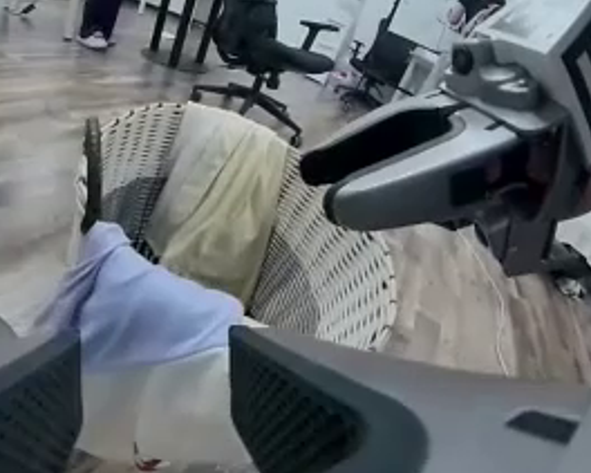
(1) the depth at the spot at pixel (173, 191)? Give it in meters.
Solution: 0.537 meters
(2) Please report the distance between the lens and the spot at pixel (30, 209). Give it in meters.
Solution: 0.647 meters
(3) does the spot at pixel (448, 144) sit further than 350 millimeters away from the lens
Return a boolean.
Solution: False
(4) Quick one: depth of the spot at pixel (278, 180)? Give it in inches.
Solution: 22.1 inches
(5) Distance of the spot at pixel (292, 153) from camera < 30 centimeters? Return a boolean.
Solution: False
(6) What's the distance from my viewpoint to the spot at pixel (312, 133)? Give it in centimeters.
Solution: 216.2 centimeters
